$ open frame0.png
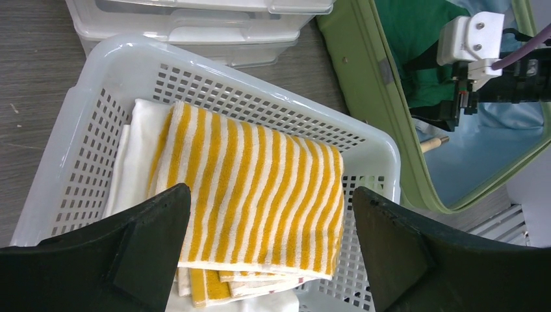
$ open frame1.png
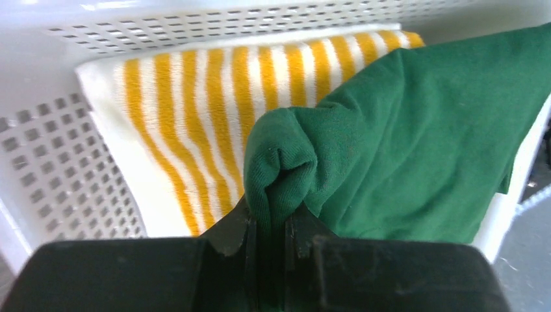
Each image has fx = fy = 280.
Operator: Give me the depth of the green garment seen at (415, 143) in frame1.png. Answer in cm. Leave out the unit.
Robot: 16.9
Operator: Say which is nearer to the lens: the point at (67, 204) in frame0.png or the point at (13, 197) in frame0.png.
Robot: point at (67, 204) in frame0.png
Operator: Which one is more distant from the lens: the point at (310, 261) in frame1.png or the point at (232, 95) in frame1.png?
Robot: point at (232, 95) in frame1.png
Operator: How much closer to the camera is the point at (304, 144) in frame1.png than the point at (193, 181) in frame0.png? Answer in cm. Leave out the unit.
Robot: 16.3
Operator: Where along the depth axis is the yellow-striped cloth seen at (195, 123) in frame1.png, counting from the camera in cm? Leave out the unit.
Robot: 18.9
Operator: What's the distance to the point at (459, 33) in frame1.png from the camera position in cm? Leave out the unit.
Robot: 22.2
